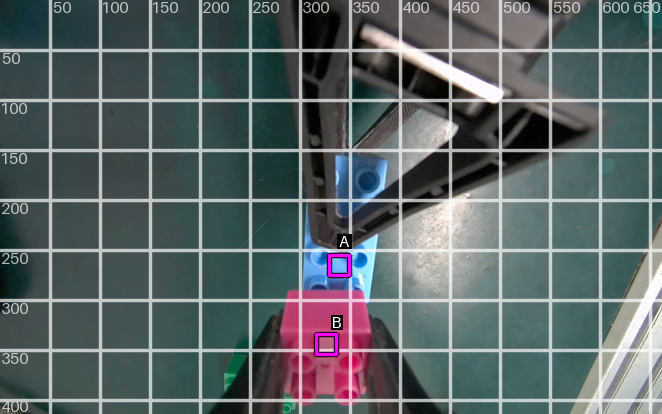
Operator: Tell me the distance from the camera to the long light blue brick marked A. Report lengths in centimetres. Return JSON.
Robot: {"estimate_cm": 11.0}
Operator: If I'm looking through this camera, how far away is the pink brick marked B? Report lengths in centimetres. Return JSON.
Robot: {"estimate_cm": 8.2}
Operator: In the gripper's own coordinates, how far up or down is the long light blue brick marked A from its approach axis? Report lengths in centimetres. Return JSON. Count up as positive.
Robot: {"up_cm": 1.3}
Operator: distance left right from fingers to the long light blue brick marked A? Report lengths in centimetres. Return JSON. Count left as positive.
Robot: {"left_cm": -0.5}
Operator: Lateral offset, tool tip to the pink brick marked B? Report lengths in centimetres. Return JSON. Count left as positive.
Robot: {"left_cm": 0.1}
